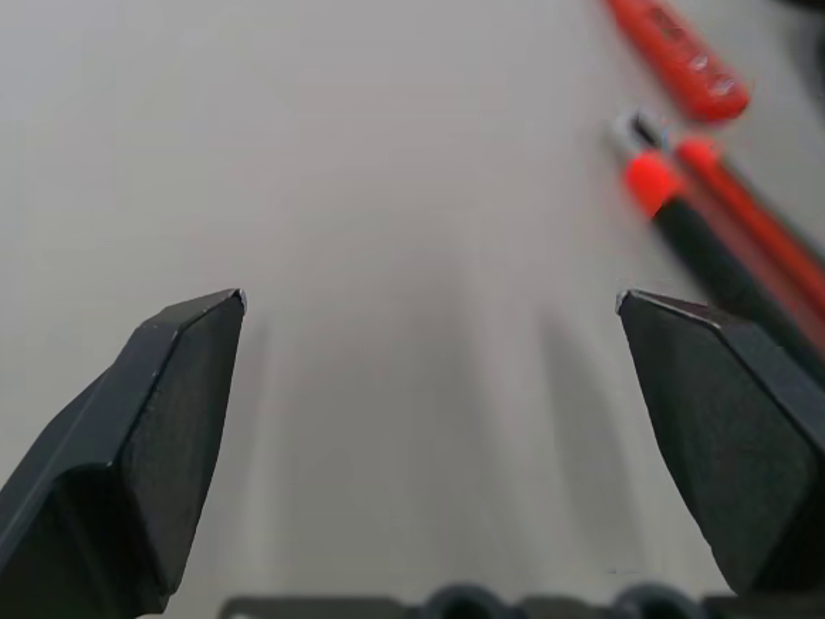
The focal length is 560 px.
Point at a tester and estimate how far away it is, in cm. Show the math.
Position in the image: (659, 39)
Edges: (640, 53), (678, 16)
Span in pixels = sqrt((678 - 640)^2 + (53 - 16)^2) = 53 px
Actual span ≈ 1.9 cm
Depth = focal length * actual span / span in pixels = 560 * 1.9 / 53 = 20.1 cm
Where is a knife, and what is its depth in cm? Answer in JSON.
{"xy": [703, 249], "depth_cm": 15.2}
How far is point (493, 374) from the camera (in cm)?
13.5
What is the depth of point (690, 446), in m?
0.079
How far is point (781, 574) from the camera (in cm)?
6.3
